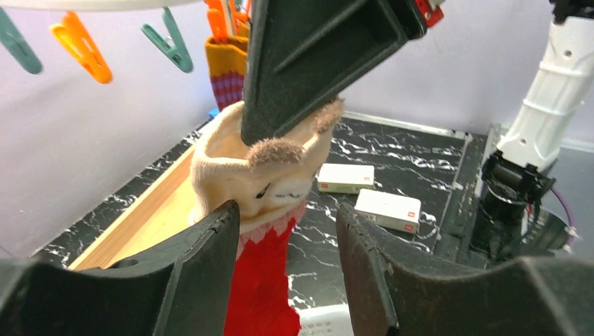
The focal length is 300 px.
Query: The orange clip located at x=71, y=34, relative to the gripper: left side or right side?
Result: left
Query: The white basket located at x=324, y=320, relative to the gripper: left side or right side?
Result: right
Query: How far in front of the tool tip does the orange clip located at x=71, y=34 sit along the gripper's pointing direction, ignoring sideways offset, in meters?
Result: ~0.173 meters
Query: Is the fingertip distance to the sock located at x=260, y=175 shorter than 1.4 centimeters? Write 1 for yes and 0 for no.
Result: 0
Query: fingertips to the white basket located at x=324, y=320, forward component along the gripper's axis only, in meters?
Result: ~0.010 meters
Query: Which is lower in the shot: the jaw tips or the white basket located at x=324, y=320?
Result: the white basket located at x=324, y=320
